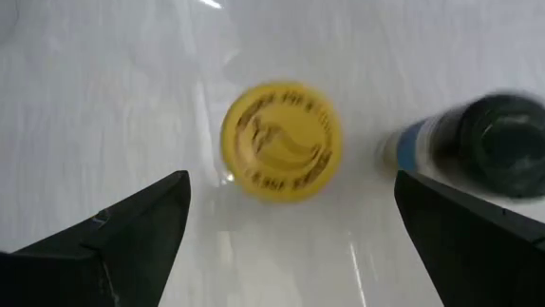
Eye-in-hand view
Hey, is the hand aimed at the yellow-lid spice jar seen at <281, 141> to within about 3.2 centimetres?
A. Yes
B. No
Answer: A
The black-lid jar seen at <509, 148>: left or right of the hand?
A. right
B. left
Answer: A
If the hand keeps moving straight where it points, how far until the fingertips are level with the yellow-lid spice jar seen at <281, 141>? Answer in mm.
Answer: 13 millimetres.
